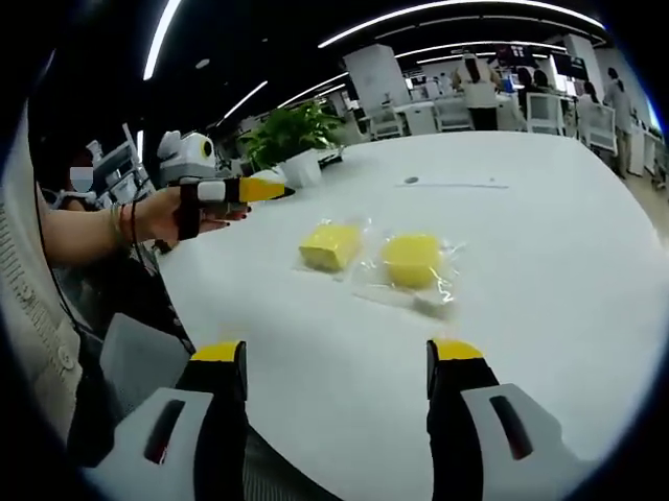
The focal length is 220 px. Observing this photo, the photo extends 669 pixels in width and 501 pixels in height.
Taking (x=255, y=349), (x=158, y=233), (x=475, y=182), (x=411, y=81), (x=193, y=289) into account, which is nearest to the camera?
(x=158, y=233)

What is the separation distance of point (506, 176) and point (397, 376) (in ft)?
1.645

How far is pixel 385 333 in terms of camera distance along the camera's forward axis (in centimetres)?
23.8

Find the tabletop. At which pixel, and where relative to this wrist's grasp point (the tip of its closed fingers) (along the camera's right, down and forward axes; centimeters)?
[503, 313], offset (17.7, 2.0, 6.0)

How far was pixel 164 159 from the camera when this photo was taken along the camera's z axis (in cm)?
21.3

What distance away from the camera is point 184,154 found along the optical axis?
21.4 cm

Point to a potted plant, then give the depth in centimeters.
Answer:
(293,136), 71.0 centimeters

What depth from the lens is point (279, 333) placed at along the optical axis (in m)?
0.295

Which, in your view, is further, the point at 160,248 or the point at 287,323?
the point at 160,248

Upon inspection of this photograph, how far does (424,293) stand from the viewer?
260mm

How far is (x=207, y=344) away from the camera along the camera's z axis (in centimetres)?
32.0

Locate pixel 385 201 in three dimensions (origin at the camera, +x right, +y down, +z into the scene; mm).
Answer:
(114, -105, 497)

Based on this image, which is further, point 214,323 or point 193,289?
point 193,289

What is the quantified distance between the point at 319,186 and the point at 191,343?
2.128ft

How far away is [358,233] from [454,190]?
0.823ft

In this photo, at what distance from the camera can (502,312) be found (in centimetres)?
18.9

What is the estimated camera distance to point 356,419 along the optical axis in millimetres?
166

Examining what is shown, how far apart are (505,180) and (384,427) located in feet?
1.750

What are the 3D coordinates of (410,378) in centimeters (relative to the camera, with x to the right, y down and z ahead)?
(7.4, 13.1, 18.3)
